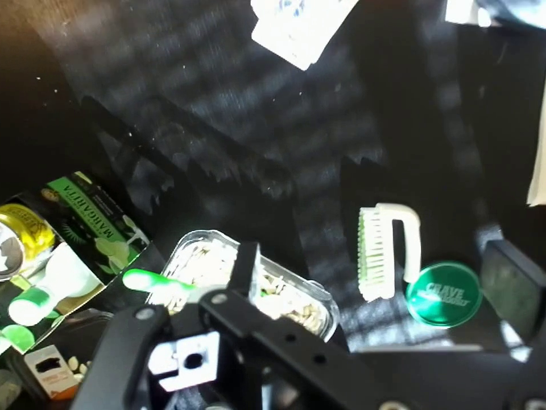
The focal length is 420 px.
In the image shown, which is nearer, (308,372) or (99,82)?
(308,372)

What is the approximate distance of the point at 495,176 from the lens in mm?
436

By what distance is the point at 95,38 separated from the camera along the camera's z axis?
0.434m

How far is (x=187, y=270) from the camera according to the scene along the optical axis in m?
0.449

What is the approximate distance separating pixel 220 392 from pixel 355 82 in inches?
14.42

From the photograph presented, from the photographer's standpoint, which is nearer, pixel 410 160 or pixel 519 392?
pixel 519 392

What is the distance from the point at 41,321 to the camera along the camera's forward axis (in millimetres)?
375

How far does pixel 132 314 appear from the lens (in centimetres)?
10.7

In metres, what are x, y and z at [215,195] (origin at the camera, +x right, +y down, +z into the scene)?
(-0.063, -0.010, 0.468)

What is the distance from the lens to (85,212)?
0.426m

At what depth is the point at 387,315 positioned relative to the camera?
491mm

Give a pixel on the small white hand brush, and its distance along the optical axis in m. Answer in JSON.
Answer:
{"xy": [388, 253], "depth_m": 0.431}

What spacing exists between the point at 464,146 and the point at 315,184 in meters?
0.161

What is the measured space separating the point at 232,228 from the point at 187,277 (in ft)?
0.240

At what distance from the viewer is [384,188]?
44.8 centimetres

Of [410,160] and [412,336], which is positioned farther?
[412,336]

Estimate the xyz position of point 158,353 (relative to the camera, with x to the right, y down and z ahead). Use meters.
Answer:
(-0.027, 0.035, 0.100)

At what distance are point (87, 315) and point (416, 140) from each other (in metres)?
0.443
